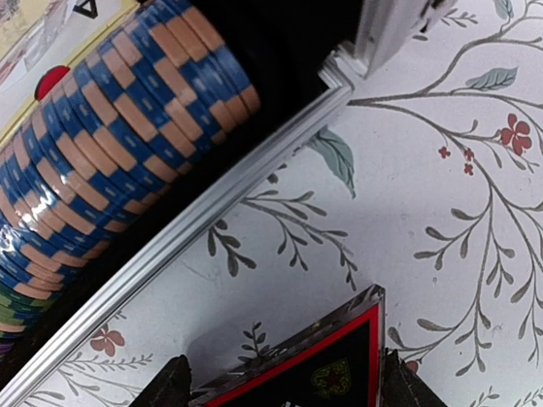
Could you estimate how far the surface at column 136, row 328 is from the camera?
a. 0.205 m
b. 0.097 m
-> b
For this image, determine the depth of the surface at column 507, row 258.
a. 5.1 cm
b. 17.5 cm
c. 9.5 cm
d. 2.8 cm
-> c
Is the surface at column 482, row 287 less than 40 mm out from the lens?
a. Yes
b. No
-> b
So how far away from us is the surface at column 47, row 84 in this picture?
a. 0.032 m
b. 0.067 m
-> b
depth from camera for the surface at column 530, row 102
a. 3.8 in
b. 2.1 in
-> a
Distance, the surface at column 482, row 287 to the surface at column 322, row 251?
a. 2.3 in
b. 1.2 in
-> a
